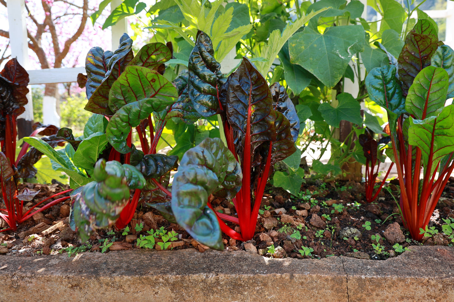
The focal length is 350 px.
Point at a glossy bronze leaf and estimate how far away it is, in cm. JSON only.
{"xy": [249, 108], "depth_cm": 64.5}
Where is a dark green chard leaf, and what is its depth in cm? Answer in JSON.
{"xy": [200, 185], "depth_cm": 49.2}
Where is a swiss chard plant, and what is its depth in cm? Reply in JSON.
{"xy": [373, 161], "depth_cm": 92.4}
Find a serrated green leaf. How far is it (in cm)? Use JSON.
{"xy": [327, 50], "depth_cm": 84.1}
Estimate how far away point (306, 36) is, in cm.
86.3
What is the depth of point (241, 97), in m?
0.65
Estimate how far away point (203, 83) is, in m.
0.66
